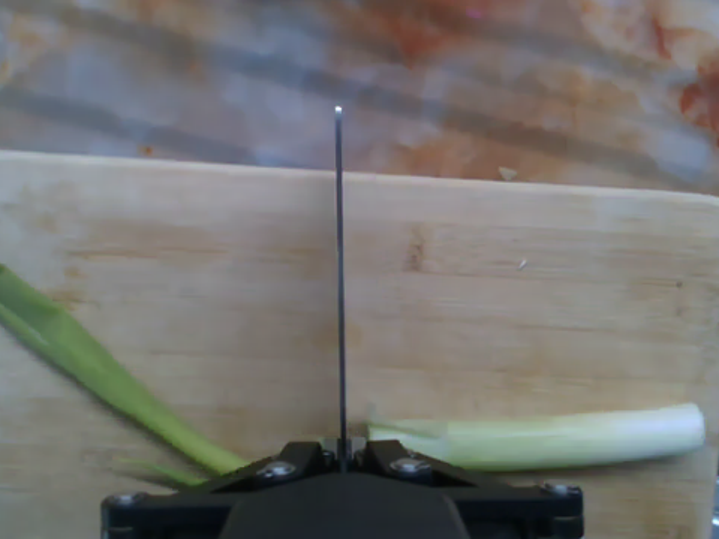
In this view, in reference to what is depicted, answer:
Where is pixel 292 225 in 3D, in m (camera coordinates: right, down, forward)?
(-0.027, -0.018, 0.272)

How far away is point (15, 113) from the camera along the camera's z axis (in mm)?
283

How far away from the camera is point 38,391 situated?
0.899ft

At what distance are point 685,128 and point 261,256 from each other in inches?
7.31

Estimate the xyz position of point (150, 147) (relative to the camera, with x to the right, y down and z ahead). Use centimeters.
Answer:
(-8.8, -5.1, 28.5)

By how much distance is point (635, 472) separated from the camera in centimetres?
27.9

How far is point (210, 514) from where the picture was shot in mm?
112

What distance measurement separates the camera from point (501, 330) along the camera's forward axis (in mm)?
275

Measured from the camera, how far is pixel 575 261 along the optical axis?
0.899 ft

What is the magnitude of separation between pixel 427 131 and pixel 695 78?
0.376ft

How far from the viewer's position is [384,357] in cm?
27.5

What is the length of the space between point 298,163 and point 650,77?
0.500 feet

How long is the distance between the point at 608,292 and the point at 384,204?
0.10 metres

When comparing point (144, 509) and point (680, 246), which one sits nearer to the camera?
point (144, 509)

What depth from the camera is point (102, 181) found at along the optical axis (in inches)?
10.60

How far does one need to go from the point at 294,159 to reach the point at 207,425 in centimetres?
11.6

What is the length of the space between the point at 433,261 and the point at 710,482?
0.15m

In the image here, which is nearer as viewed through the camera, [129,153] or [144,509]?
[144,509]

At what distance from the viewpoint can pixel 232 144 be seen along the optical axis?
285 millimetres

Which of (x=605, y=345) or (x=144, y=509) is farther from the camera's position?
(x=605, y=345)

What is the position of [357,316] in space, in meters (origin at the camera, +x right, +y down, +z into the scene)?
(-0.001, 0.019, 0.274)
